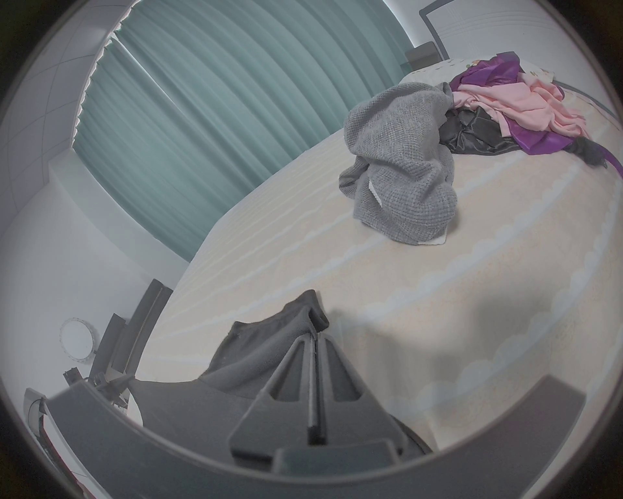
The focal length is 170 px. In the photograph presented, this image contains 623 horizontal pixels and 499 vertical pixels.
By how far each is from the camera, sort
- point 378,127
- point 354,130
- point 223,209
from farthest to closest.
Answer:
point 223,209 > point 354,130 > point 378,127

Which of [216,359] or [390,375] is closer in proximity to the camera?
[390,375]

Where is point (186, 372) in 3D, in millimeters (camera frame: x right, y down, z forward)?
(-242, 239, 233)

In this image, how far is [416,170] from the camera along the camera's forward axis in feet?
0.390

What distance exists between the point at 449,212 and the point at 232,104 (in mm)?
1495

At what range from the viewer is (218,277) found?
41.2 cm

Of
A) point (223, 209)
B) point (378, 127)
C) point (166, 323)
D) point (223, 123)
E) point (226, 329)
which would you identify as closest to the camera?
point (378, 127)

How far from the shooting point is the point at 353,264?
0.184 meters

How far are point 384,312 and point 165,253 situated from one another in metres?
2.797

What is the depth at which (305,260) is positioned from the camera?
9.43 inches

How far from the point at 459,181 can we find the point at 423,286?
148mm

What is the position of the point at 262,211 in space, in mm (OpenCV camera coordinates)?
(-162, -127, 544)

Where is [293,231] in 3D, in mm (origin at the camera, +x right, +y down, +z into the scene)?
(-33, -35, 319)

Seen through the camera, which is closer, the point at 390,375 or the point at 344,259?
the point at 390,375

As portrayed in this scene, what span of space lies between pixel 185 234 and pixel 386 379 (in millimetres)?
2427

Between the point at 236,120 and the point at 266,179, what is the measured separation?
544 millimetres

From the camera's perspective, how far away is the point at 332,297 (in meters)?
0.172

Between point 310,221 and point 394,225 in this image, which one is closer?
point 394,225

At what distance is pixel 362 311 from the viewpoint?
142mm

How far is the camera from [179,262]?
6.856ft

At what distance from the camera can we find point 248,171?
1323 mm

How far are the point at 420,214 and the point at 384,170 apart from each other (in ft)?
0.207

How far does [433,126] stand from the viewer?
5.42 inches
